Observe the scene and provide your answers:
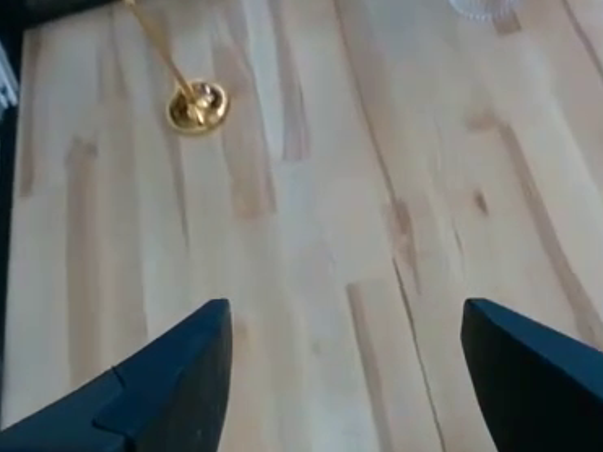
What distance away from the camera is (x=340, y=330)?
43.0 centimetres

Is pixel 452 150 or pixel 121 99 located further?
pixel 121 99

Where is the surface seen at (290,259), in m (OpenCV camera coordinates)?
(-0.010, 0.029, 0.463)

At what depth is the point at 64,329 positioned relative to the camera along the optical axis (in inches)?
18.93

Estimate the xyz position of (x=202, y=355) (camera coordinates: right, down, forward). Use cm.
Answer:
(-1.5, 2.0, 8.1)

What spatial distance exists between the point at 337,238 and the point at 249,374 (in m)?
0.136

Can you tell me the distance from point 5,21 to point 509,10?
56.0cm

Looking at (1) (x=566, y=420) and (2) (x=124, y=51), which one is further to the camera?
(2) (x=124, y=51)

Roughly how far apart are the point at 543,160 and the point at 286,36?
28.7 centimetres

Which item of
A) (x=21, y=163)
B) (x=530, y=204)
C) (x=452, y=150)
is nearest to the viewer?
(x=530, y=204)

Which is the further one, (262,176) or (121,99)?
(121,99)

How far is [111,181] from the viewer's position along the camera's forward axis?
536 millimetres

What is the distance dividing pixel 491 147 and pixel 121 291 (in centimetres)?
35.6

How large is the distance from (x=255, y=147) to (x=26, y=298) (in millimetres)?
261

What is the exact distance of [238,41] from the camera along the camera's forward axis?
573 mm

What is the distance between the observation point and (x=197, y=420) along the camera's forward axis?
80mm

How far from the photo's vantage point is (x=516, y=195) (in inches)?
17.44

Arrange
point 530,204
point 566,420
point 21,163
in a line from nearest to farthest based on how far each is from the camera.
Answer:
point 566,420 < point 530,204 < point 21,163

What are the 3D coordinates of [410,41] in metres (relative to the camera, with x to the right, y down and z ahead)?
(0.108, -0.183, 0.527)

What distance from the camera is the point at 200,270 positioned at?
0.476 meters

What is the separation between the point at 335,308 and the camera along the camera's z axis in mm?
438

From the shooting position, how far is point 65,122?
1.901 ft

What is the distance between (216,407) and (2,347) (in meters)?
0.479
